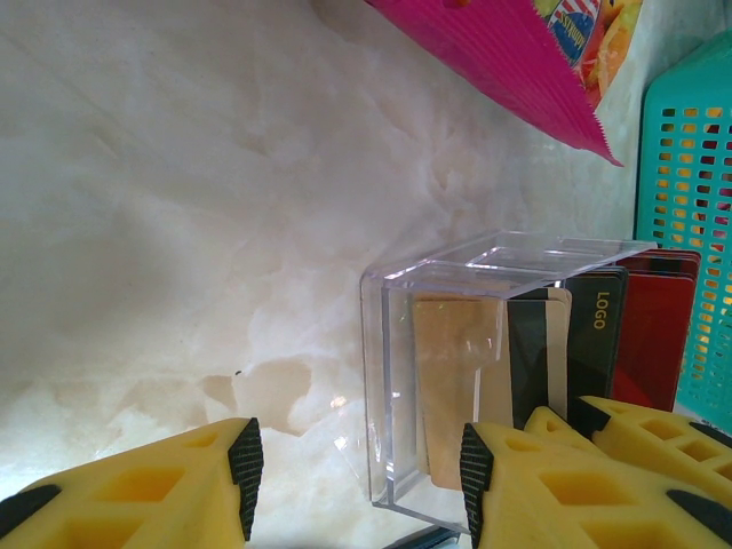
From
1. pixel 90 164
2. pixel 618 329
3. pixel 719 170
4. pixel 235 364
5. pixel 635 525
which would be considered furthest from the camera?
pixel 719 170

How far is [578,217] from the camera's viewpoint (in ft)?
0.945

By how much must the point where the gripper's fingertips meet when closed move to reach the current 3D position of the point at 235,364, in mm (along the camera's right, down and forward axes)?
(-37, -9, 39)

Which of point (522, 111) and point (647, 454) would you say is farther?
point (522, 111)

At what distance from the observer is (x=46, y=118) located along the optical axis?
90 millimetres

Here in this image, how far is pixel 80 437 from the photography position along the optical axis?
0.350ft

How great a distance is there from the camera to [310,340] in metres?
0.151

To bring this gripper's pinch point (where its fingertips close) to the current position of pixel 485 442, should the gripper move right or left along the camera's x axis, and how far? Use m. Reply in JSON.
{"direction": "right", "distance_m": 0.022}

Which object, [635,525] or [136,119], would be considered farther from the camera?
[136,119]

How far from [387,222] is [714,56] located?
30.2 cm

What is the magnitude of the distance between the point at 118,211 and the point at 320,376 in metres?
0.086

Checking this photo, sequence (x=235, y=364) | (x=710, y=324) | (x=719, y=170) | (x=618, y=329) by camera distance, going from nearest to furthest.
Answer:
(x=235, y=364) → (x=618, y=329) → (x=719, y=170) → (x=710, y=324)

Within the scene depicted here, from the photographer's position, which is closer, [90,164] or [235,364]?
[90,164]

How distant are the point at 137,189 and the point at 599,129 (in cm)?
15.5

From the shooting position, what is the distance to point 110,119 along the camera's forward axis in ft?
0.322

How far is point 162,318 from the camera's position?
0.378ft

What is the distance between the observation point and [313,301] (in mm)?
149

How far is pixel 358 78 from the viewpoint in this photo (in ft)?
0.471

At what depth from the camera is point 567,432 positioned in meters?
0.146

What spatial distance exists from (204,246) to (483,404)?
11.8 cm

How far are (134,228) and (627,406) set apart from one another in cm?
16.9

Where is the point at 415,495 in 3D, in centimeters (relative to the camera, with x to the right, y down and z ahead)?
(2.8, 10.5, 21.7)

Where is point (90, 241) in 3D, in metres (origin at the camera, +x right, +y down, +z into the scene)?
(-0.060, -0.008, 0.100)

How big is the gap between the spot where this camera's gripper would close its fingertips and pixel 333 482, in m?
0.092

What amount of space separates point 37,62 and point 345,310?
10.8 centimetres

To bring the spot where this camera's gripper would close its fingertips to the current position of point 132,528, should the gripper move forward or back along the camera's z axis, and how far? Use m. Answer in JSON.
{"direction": "back", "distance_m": 0.037}

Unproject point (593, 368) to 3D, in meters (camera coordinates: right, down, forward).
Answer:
(0.093, 0.036, 0.177)
